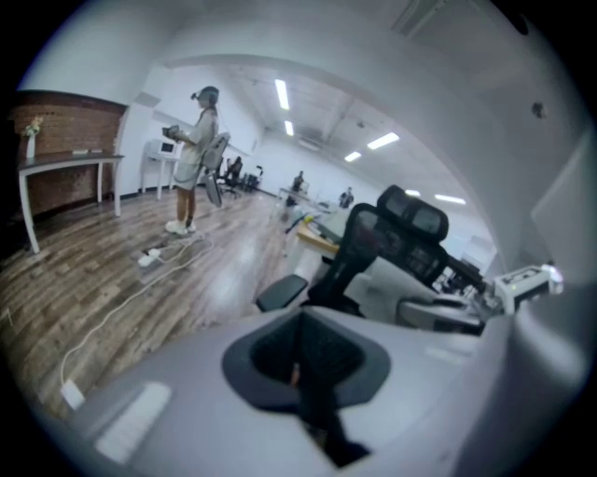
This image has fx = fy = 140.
Would you mind estimating how wide the dark curved armrest at x=278, y=295 is (mm)? Roughly is fine. Answer: About 82 mm
How far away does the dark curved armrest at x=278, y=295 sit from the point where this was shot (mm)? Roughly is fine. Answer: About 409 mm
